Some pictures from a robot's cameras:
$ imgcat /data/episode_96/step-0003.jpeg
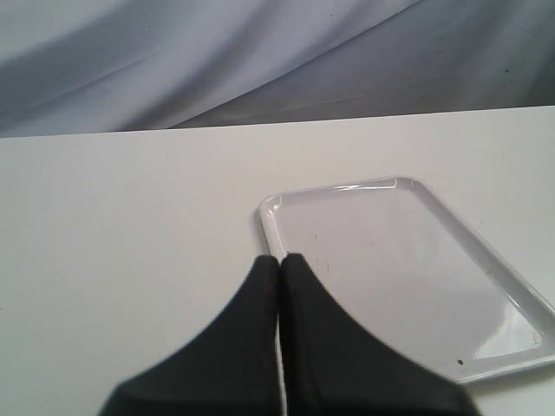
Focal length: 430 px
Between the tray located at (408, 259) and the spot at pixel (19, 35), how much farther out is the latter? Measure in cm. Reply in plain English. About 27.2 centimetres further away.
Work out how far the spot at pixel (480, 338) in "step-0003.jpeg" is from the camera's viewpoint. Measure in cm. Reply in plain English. Approximately 31.7 centimetres.
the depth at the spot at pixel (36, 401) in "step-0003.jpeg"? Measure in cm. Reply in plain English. 29.1 centimetres, roughly.
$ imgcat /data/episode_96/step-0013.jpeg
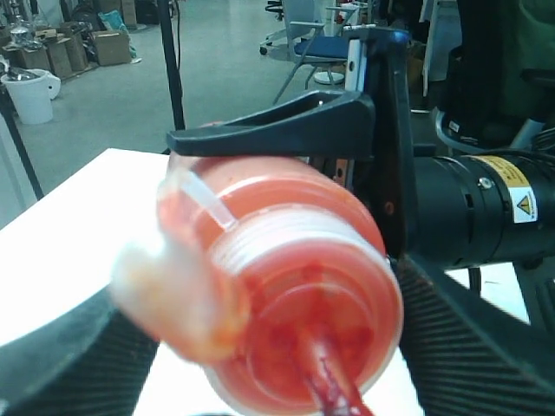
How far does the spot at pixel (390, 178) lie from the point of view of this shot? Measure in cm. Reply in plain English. Somewhere near 17.0 centimetres.
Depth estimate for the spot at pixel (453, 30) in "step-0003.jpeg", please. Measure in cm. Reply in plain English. Maybe 78.1 centimetres.
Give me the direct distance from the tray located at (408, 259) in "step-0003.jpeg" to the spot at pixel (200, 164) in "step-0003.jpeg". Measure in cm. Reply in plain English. Estimated: 29.4 centimetres.
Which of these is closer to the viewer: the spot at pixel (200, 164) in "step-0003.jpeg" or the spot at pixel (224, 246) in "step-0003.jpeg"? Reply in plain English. Closer: the spot at pixel (224, 246) in "step-0003.jpeg"
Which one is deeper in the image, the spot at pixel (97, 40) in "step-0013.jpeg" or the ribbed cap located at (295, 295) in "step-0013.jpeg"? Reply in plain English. I'd go with the spot at pixel (97, 40) in "step-0013.jpeg".
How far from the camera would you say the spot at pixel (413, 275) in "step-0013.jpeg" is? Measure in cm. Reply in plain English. Roughly 10.7 centimetres from the viewpoint.
